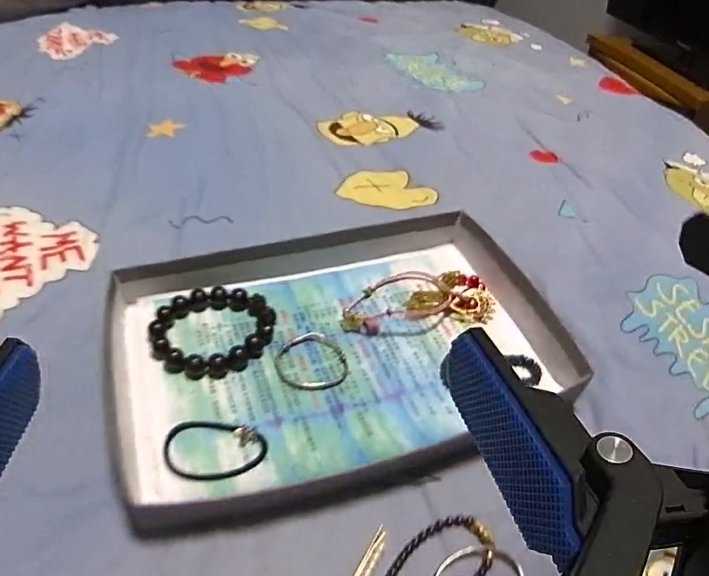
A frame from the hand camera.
Query: What's the front-to-back distance from the shallow grey tray at (122,403) to the blue cartoon-print spread at (159,159), relative to the camera? No need to be exact.
Result: 23 cm
Query: What's the front-to-back distance from the surface at (53,276) to the surface at (626,174), relative to the camera? No need to be exact.
Result: 23 cm
Query: What's the front-to-back distance from the surface at (325,494) to the surface at (399,371), relative to the camera? No need to be exact.
Result: 8 cm
Query: Less than 40 cm between the lens and the surface at (239,113)?
Result: No
Query: Give the 3D distance separating the surface at (111,118) and the surface at (53,276). No need to be exact.
Result: 29 cm
Query: what depth is the surface at (111,118) at
No need to be exact.
Result: 58 cm
Query: How much distance separates the camera from the surface at (498,149)? No need to be exact.
Result: 62 cm
Query: How far are the shallow grey tray at (122,403) and the surface at (399,371) from each other? No need to be exact.
Result: 18 cm
